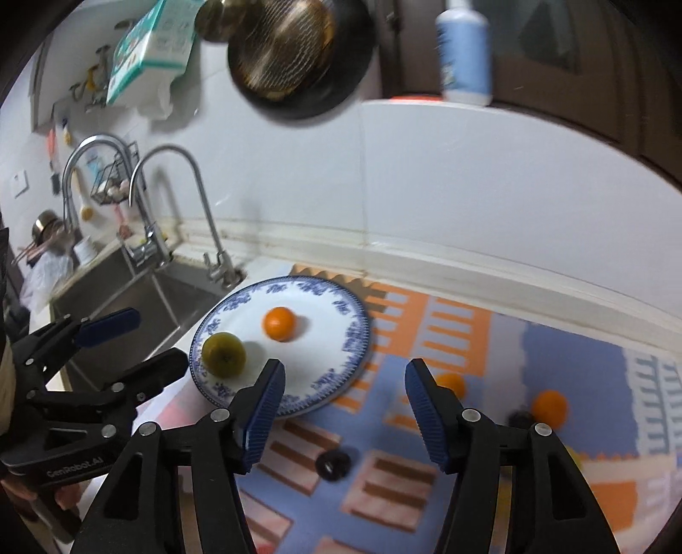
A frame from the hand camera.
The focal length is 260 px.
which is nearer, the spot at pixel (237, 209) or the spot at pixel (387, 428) spot at pixel (387, 428)
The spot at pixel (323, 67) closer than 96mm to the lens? No.
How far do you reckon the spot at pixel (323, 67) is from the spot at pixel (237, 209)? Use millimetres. 318
